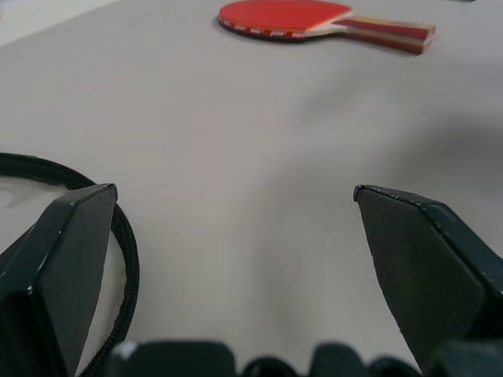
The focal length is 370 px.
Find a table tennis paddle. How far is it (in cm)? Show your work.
Location: (319, 18)
Opposite edges: (220, 11), (433, 34)
Apparent span = sqrt((433 - 220)^2 + (34 - 11)^2) = 214 px
Physical span ≈ 24.0 cm
Distance from the camera = focal length * physical span / apparent span = 370 * 24.0 / 214 = 41.5 cm
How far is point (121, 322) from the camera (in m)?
0.146
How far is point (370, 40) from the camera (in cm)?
38.5
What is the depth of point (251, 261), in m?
0.170
